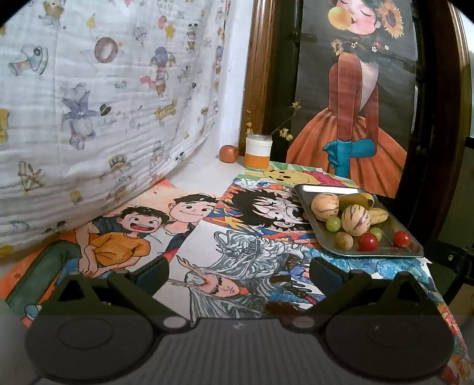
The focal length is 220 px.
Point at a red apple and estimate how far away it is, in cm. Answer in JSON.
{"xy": [227, 152], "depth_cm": 70.6}
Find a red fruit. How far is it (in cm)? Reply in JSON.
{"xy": [367, 241], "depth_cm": 27.8}
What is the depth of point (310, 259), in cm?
25.9
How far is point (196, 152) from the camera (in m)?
0.595
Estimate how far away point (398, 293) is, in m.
0.063
